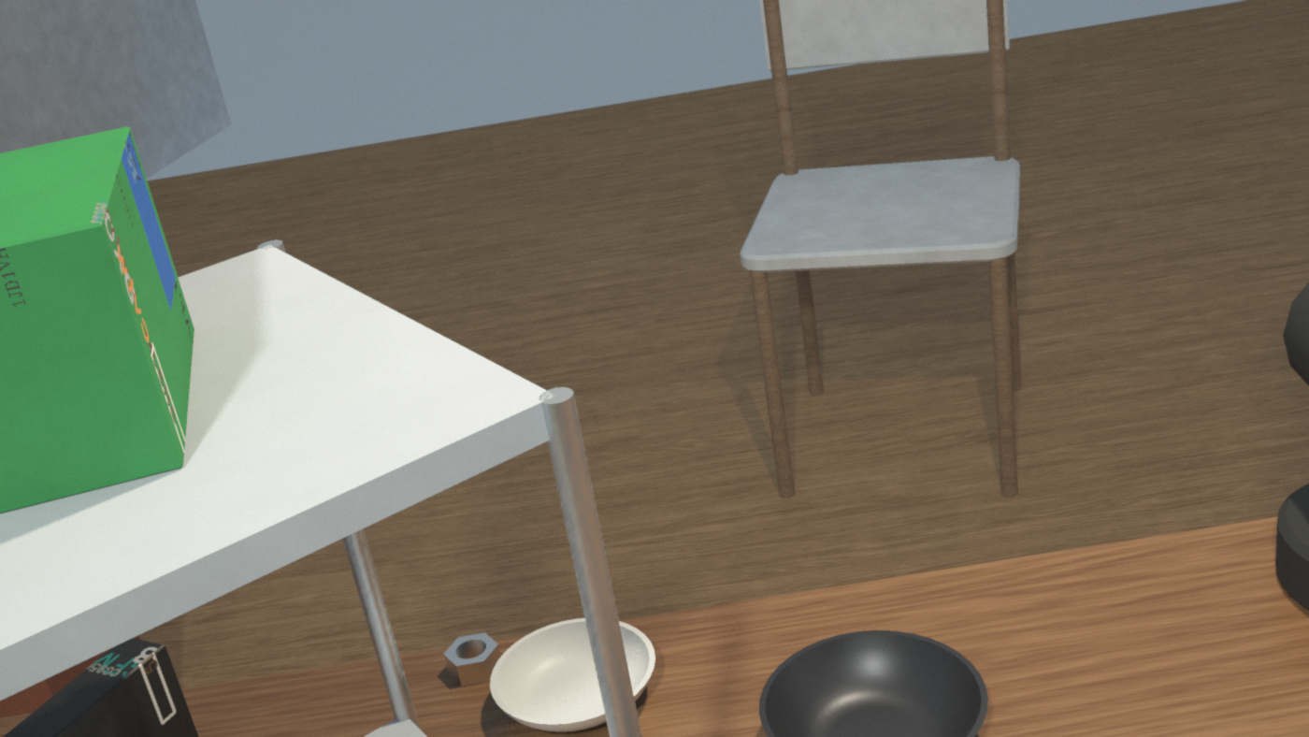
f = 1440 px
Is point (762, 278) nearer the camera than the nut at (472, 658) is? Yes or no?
no
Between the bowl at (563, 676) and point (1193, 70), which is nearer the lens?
The bowl at (563, 676) is nearer.
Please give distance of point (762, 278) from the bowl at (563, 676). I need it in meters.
It comes to 1.63 m.
